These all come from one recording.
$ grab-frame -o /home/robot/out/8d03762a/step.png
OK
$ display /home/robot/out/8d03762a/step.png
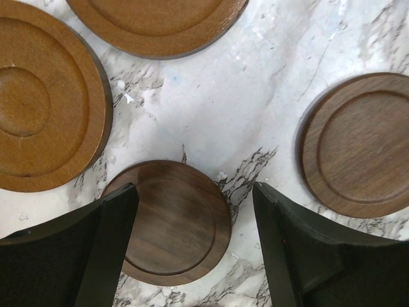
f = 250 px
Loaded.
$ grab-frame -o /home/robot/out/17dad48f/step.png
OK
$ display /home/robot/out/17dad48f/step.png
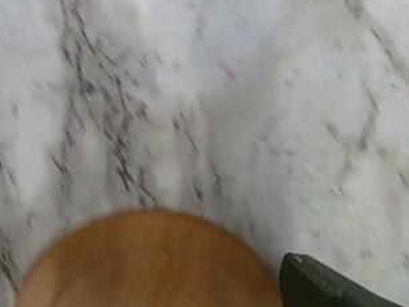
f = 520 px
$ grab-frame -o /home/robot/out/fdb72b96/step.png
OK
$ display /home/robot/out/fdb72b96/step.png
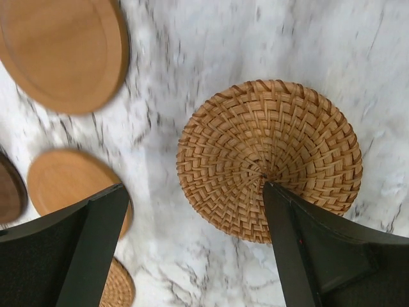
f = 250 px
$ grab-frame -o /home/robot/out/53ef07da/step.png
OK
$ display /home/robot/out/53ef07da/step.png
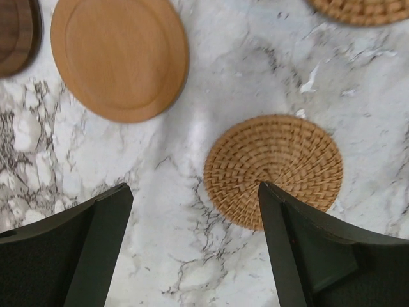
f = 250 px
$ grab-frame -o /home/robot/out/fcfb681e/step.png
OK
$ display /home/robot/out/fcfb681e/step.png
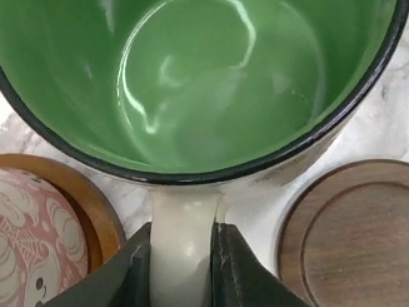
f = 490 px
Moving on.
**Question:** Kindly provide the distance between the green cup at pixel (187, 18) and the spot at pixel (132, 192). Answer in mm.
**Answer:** 90 millimeters

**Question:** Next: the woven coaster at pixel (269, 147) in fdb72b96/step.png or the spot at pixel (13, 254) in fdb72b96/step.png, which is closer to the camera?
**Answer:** The spot at pixel (13, 254) in fdb72b96/step.png

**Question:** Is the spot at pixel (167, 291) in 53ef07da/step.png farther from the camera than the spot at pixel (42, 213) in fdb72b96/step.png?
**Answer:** Yes

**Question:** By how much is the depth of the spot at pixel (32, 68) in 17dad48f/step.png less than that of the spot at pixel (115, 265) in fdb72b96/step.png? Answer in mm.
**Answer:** 70 millimeters

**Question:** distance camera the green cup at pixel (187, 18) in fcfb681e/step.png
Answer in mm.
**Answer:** 183 millimeters

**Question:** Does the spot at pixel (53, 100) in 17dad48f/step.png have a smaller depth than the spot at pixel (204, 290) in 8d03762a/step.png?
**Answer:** Yes

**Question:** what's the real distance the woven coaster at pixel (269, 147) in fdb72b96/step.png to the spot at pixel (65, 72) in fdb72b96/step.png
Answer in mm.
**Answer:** 131 millimeters

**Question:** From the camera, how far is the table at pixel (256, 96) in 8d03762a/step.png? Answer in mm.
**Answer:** 152 millimeters

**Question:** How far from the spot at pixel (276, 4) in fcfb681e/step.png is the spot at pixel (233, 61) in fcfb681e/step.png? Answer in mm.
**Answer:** 25 millimeters

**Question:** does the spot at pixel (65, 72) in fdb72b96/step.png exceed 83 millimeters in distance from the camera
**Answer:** Yes

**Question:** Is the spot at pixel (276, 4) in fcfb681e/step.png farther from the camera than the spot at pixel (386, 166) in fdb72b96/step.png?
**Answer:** Yes

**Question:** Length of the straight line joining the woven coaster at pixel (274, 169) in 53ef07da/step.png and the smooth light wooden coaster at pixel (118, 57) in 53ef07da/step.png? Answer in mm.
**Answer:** 130 millimeters

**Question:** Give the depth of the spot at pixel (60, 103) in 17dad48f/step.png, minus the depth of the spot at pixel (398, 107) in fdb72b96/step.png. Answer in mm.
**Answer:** 29 millimeters

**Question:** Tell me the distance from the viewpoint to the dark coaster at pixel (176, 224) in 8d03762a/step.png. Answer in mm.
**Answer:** 164 millimeters

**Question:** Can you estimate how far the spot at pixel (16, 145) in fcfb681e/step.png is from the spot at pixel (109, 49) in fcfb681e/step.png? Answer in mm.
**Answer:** 98 millimeters

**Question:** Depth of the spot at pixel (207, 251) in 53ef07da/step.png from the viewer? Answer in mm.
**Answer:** 229 millimeters

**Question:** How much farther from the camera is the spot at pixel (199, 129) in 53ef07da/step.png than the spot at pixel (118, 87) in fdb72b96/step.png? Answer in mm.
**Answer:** 29 millimeters

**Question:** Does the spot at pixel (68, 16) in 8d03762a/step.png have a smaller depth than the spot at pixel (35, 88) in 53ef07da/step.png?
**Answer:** Yes

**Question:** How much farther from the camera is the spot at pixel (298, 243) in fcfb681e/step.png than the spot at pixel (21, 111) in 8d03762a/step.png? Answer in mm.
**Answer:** 65 millimeters

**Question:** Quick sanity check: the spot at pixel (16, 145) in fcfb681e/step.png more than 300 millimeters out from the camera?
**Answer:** No

